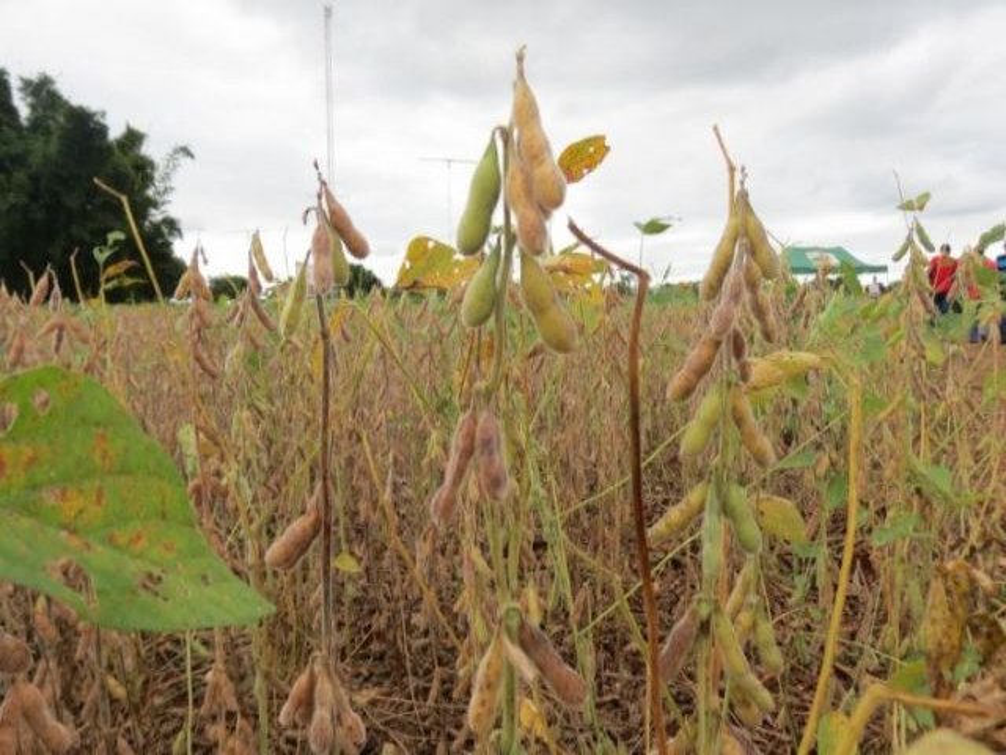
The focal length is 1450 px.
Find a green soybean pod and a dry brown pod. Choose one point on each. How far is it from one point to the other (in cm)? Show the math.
Green soybean pod: at (480, 202), depth ≈ 50.9 cm
Dry brown pod: at (536, 145), depth ≈ 49.8 cm
Offset in the image plane ≈ 2.7 cm
Depth offset = 50.9 - 49.8 = 1.1 cm
Distance = sqrt(offset in the image plane^2 + depth offset^2) = sqrt(2.7^2 + 1.1^2) = 2.9 cm
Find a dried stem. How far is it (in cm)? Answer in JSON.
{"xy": [324, 486], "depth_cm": 54.5}
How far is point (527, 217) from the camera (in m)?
0.49
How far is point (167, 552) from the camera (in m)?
0.43
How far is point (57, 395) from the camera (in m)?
0.42
